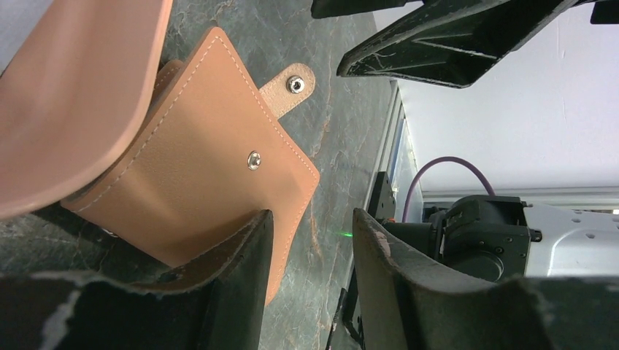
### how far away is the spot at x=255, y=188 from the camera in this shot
Approx. 14.1 centimetres.

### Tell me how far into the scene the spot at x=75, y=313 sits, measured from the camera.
Approx. 3.2 centimetres.

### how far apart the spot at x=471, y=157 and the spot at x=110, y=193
Approx. 63.9 centimetres.

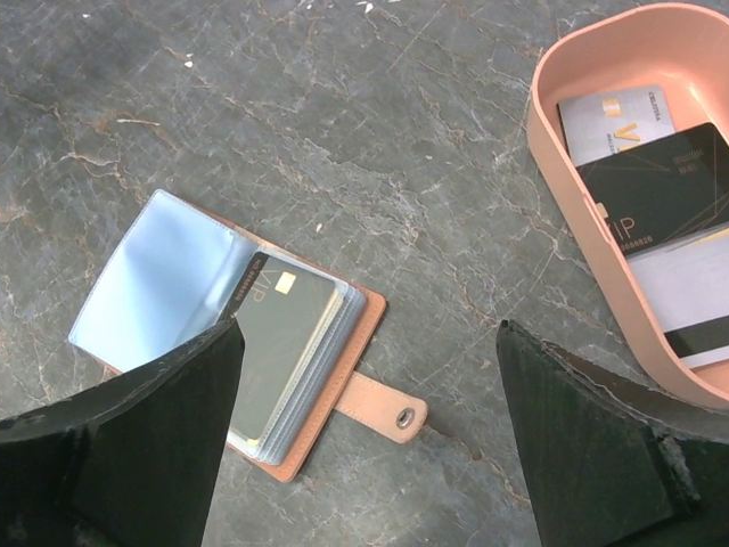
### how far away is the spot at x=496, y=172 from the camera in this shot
Approx. 27.3 centimetres.

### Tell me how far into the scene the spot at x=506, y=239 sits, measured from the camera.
Approx. 26.0 centimetres.

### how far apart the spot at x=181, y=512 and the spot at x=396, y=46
Approx. 29.2 centimetres.

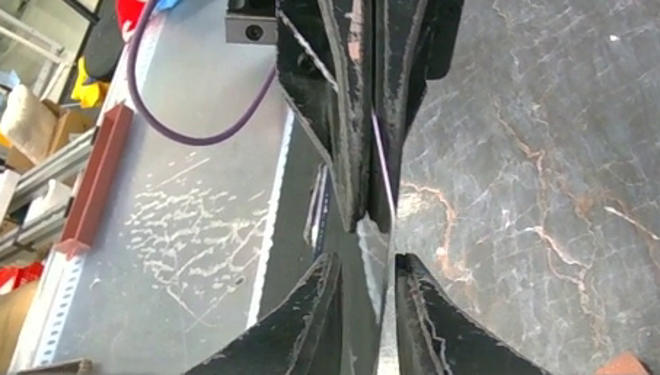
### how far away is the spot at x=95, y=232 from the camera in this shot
Approx. 76.7 centimetres.

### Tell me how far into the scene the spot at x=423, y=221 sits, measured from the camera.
Approx. 40.5 centimetres.

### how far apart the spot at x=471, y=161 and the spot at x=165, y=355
Approx. 31.7 centimetres.

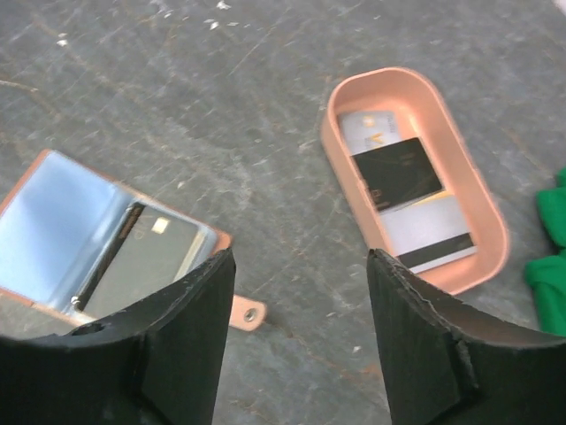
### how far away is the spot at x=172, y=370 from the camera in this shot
Approx. 8.1 centimetres.

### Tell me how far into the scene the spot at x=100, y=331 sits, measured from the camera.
Approx. 7.3 centimetres.

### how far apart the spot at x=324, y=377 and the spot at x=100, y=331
Approx. 24.5 centimetres.

